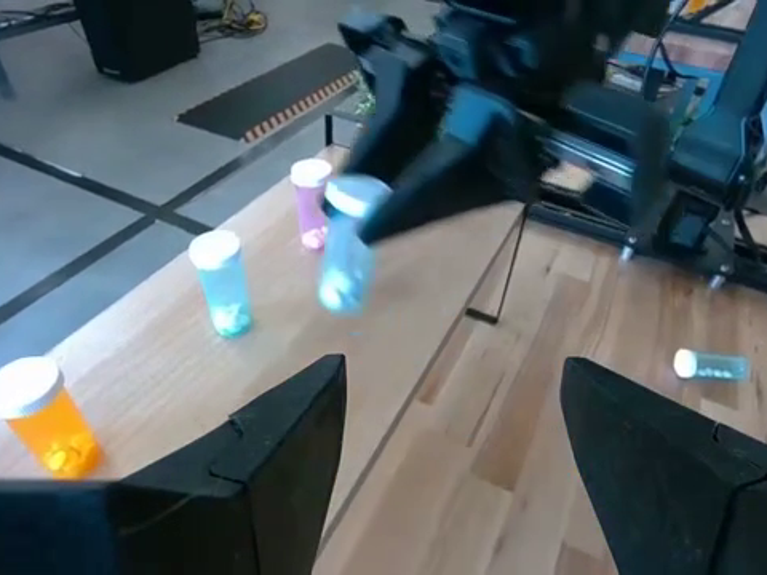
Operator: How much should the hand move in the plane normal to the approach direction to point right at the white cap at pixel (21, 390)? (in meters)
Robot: Left 0.17 m, down 0.05 m.
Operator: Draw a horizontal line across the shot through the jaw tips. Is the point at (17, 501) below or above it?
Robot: Below.
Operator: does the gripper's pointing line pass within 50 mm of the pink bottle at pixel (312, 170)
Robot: No.
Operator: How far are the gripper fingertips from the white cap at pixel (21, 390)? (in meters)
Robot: About 0.20 m.
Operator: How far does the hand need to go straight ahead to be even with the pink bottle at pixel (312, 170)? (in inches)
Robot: About 10 in.
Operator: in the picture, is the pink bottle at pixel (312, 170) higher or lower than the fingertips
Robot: Higher.
